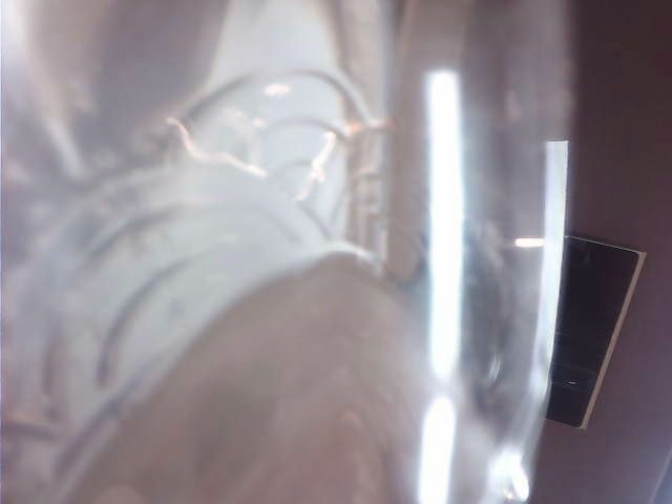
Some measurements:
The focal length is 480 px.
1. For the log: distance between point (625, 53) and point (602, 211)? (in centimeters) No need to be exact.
About 15 centimeters.
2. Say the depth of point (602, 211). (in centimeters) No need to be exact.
Point (602, 211) sits about 48 centimeters away.
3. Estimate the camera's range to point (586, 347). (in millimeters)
Estimated at 493 millimeters.
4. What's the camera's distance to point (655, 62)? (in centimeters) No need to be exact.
44 centimeters.
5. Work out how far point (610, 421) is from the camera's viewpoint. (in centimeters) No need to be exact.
Looks like 50 centimeters.
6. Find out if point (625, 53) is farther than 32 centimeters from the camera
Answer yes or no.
Yes.
